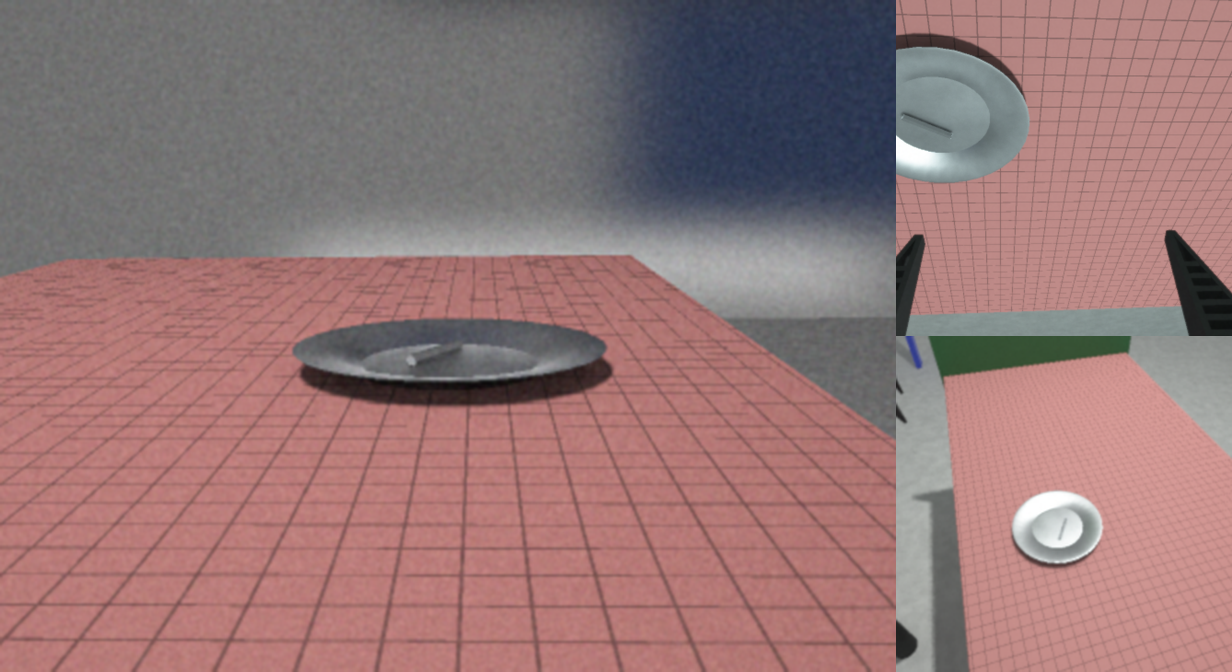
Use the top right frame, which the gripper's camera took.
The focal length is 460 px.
<question>What's the depth to the plate at (940, 102) (centimeters)? A rough figure will do.</question>
<answer>46cm, roughly.</answer>
<question>From this vantage point, how far off is the surface at (982, 308) (centimeters)? A rough figure will do.</question>
<answer>It's 86cm away.</answer>
<question>In three-dimensional space, how far apart are the plate at (940, 102) and the surface at (908, 15) (centimeters)? A rough figure will do.</question>
<answer>It's about 10cm.</answer>
<question>How far into the scene is the surface at (1214, 233), counting from the camera (centimeters)? A rough figure will do.</question>
<answer>72cm from the camera.</answer>
